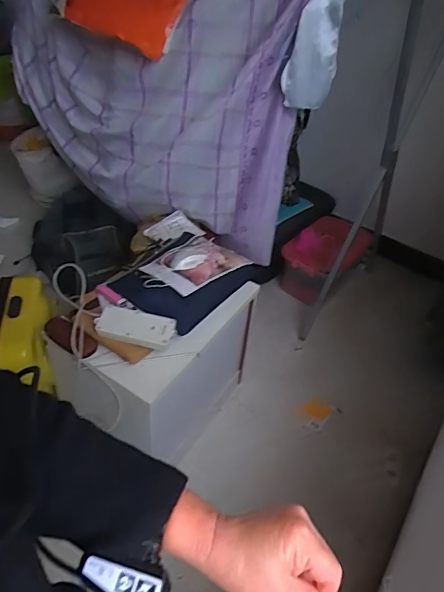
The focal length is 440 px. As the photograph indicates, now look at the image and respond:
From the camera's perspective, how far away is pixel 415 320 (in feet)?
5.58

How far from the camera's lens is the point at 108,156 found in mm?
1529

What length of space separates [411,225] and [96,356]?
1.47 m

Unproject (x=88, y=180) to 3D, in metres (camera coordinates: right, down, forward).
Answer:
(-0.497, -0.429, 1.629)

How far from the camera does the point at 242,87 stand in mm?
1411

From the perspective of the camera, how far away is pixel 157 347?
1.04 meters

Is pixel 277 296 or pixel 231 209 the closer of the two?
pixel 231 209

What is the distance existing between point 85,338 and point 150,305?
0.580 feet

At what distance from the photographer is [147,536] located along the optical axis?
0.36 meters

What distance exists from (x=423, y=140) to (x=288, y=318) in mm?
895

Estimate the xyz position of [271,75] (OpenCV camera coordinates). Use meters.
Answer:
(0.157, -0.706, 1.373)

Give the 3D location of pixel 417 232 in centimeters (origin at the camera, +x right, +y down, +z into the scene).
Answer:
(85.1, -27.5, 190.8)

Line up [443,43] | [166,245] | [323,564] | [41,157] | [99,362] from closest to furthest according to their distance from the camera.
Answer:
[323,564], [99,362], [166,245], [443,43], [41,157]

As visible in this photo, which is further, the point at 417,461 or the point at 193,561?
the point at 417,461

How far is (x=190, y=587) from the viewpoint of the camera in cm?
113.9

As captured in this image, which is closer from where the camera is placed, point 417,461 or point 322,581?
point 322,581

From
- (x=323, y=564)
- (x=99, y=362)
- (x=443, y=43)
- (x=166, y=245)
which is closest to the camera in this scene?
(x=323, y=564)

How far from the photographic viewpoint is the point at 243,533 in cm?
35.7

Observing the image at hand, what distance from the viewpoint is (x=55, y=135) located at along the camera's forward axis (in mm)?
1631

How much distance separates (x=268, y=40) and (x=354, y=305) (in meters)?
1.04

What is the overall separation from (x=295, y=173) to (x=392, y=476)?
3.718 ft

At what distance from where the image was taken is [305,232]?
1.94m

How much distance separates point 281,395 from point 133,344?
28.54 inches
